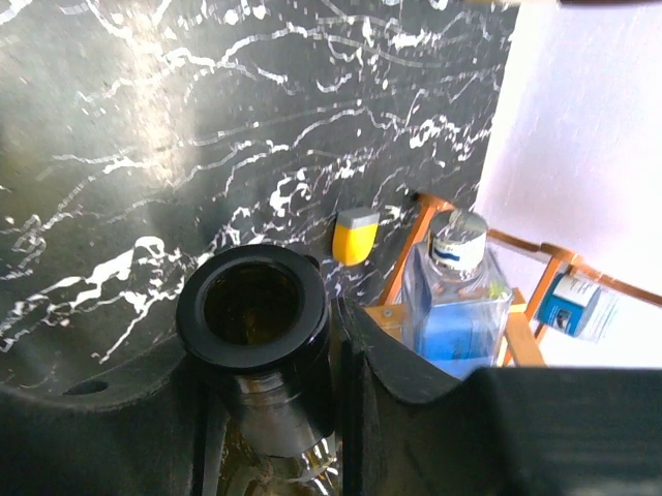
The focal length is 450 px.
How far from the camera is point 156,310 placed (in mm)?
305

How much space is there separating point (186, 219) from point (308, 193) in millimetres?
117

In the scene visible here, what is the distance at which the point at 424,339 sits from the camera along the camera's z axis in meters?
0.294

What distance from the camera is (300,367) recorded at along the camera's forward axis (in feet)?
0.313

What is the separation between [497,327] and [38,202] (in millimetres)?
278

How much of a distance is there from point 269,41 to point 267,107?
4.2 centimetres

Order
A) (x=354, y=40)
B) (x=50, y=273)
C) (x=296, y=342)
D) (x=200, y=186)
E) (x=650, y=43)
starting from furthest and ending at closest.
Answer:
(x=650, y=43), (x=354, y=40), (x=200, y=186), (x=50, y=273), (x=296, y=342)

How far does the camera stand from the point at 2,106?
195 mm

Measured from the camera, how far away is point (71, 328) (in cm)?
26.1

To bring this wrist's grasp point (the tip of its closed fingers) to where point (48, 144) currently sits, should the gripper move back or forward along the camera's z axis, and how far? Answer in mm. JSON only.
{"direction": "forward", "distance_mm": 66}

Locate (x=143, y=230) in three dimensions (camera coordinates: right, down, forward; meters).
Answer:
(-0.117, -0.011, 0.274)

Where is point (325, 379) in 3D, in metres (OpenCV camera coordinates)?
(-0.002, 0.033, 0.111)

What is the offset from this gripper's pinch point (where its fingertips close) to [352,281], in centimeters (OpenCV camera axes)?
(3.8, 1.8, 34.3)

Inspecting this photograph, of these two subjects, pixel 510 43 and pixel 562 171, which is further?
pixel 562 171

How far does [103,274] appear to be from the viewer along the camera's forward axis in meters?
0.264

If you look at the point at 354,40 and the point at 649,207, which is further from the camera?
the point at 649,207

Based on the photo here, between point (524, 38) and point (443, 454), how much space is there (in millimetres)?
631

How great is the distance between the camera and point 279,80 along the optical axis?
0.309m

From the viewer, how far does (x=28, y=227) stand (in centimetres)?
22.2

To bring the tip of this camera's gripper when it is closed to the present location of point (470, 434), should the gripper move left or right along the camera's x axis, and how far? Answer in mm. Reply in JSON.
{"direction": "right", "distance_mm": 26}

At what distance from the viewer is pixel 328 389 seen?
115mm

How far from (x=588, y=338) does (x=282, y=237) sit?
361 millimetres

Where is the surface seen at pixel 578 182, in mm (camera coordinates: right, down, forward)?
(321, -85, 596)

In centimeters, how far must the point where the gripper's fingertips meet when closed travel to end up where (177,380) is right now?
7.4

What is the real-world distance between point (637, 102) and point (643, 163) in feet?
0.235

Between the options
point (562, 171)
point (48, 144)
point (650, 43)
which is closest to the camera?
point (48, 144)

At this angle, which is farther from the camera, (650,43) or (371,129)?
(650,43)
